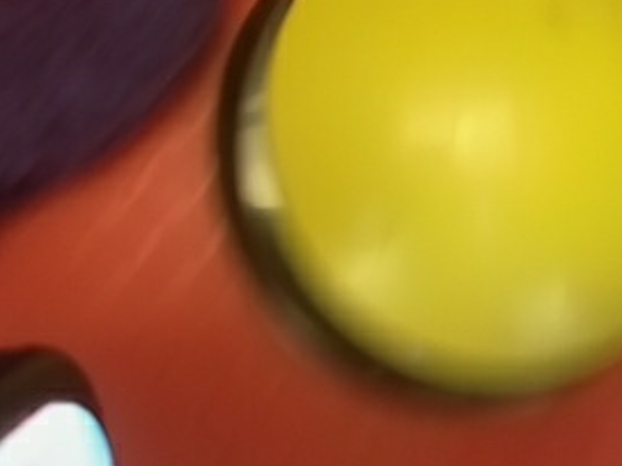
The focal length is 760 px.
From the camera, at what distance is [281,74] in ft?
0.341

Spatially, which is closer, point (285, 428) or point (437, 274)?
point (437, 274)

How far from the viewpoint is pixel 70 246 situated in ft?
0.432

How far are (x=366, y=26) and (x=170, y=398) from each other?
0.070 meters

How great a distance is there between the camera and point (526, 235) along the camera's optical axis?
0.101 m

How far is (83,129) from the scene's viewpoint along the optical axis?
12.5cm

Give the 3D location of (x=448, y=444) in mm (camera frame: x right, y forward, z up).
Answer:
(24, 136, -37)

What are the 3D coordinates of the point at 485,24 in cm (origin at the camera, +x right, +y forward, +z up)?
(2.4, 10.2, 2.9)

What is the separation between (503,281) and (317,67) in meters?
0.038

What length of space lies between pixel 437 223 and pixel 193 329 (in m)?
0.051

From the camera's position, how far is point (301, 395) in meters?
0.134

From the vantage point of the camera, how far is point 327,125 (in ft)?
0.337

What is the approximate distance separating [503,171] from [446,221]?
10 mm

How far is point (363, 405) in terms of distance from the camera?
0.135 metres

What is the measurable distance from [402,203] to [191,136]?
47 mm

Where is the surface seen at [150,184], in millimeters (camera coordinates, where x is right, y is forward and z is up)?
(-27, 132, 8)

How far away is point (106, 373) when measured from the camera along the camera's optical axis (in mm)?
132

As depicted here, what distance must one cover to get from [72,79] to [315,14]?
1.76 inches

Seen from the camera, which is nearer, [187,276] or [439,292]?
[439,292]

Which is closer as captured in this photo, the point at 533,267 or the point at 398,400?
the point at 533,267

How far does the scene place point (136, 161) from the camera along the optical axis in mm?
132
